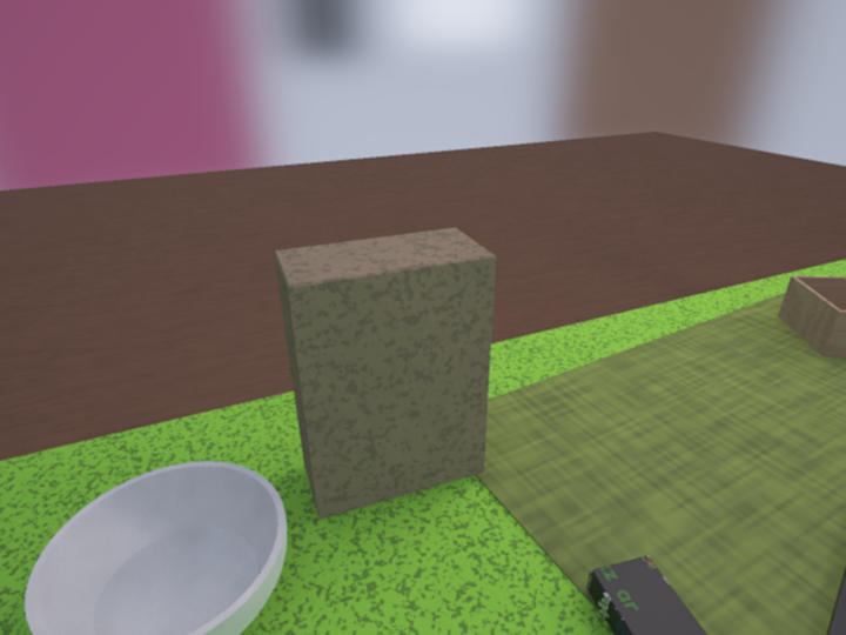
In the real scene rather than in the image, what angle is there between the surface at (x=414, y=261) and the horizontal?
about 2 deg
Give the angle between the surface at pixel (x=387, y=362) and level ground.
about 90 deg
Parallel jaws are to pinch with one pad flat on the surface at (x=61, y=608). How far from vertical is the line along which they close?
about 62 deg
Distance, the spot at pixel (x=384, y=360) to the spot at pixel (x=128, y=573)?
about 13.6 centimetres
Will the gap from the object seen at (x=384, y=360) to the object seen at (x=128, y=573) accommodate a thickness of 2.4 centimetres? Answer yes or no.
no
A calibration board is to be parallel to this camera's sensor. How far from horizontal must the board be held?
about 63 deg
